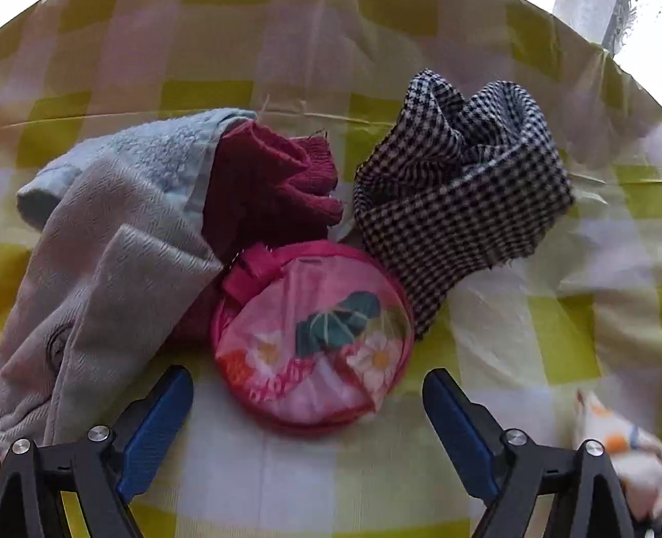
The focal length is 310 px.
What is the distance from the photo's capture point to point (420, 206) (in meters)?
0.103

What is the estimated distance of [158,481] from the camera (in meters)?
0.082

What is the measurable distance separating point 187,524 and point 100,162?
0.134 meters

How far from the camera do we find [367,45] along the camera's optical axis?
153mm

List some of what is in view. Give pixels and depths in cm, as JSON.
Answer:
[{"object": "round pink flowered pouch", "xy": [312, 337], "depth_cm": 10.3}, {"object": "black-and-white checked cloth", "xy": [459, 195], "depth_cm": 9.6}, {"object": "grey drawstring bag", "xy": [107, 261], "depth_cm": 7.6}, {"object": "light-blue towel", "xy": [133, 153], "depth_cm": 9.1}]

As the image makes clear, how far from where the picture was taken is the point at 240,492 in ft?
0.283

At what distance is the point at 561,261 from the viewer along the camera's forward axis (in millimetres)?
164

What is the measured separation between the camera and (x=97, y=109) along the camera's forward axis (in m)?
0.139

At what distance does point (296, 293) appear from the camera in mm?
110

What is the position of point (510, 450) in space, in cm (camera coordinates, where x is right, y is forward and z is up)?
(4.9, 6.3, -4.7)

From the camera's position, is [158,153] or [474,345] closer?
[158,153]

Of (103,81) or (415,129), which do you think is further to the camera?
(103,81)

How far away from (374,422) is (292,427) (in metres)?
0.033

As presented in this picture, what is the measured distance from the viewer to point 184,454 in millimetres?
91

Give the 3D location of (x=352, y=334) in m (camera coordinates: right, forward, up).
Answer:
(0.007, 0.103, -0.022)

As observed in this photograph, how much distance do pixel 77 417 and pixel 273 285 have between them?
0.089 m

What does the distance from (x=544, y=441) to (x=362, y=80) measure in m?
0.216
